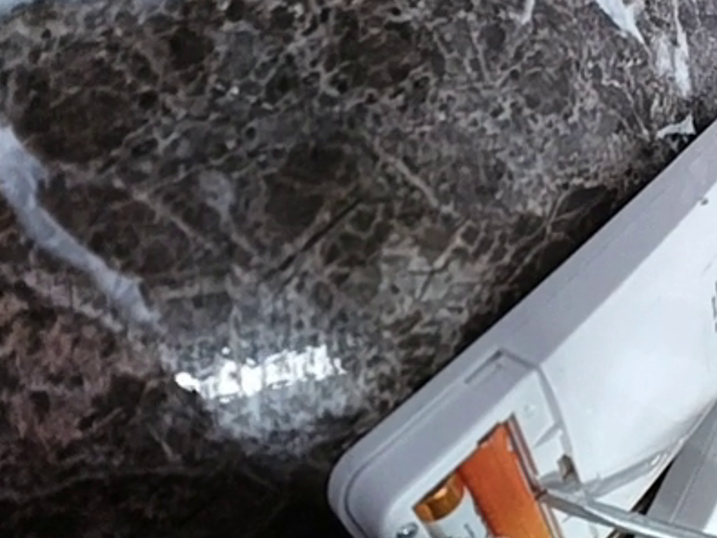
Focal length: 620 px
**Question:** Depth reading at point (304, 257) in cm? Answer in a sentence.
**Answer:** Measured from the camera, point (304, 257) is 8.2 cm away.

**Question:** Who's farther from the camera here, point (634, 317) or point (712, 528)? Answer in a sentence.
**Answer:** Between point (634, 317) and point (712, 528), the more distant from the lens is point (712, 528).

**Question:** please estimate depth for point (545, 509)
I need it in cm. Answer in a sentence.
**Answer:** In this image, the depth of point (545, 509) is roughly 10.0 cm.

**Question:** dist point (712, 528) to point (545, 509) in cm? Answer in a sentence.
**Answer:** Point (712, 528) and point (545, 509) sit about 8.0 cm from each other.

